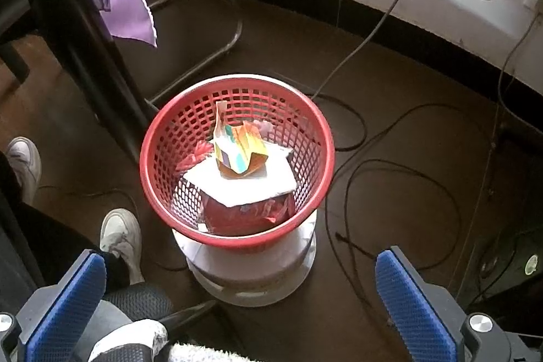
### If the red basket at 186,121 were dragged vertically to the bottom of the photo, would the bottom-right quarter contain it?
no

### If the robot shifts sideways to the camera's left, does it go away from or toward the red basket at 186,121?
toward

